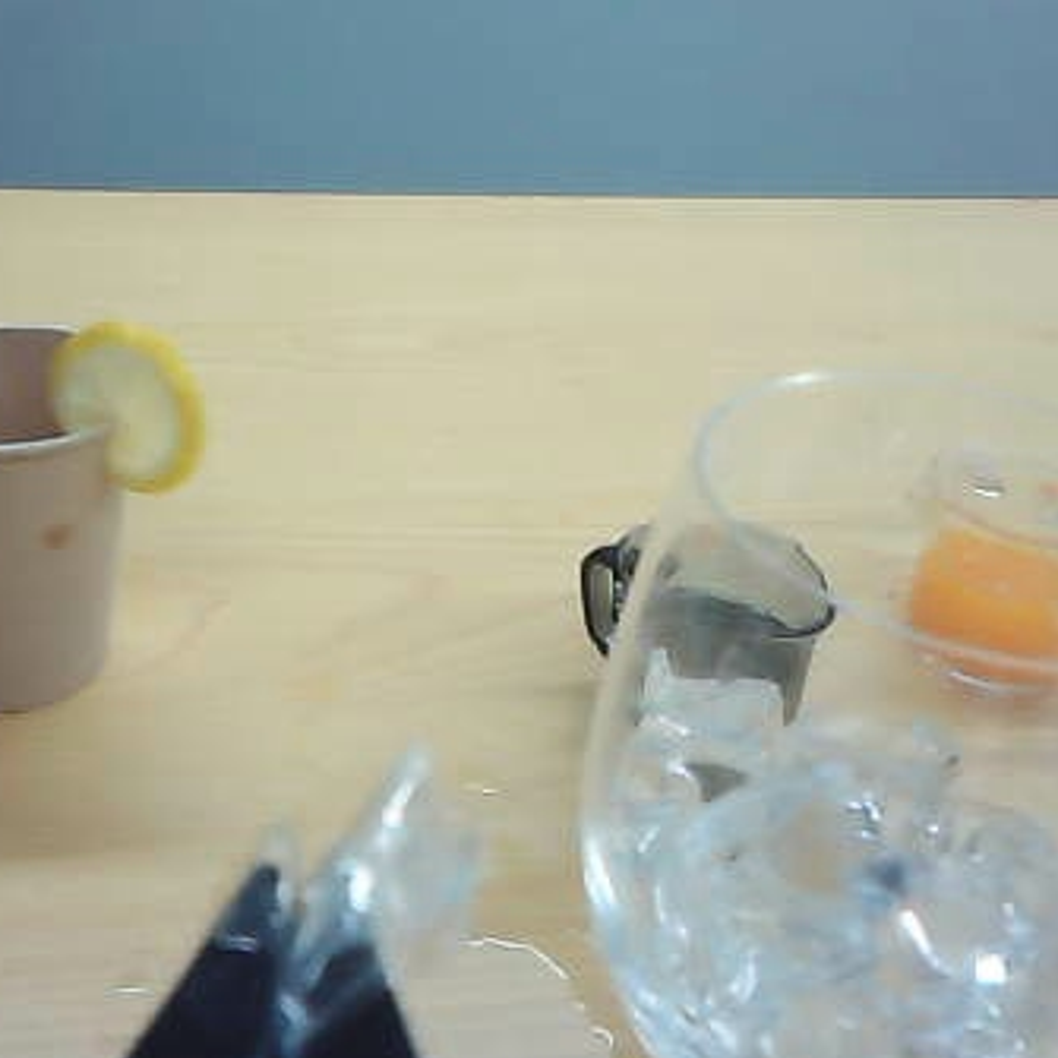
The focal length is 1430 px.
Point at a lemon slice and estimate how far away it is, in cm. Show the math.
Location: (124, 380)
Opposite edges: (71, 340), (194, 462)
Span in pixels = √((194 - 71)² + (462 - 340)²) = 173 px
Actual span ≈ 4.6 cm
Distance = focal length · actual span / span in pixels = 1430 · 4.6 / 173 = 38.0 cm
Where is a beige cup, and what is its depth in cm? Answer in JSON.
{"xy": [4, 503], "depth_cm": 37.6}
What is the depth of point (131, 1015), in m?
0.329
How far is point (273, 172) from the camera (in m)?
1.820
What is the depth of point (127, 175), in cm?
177.1
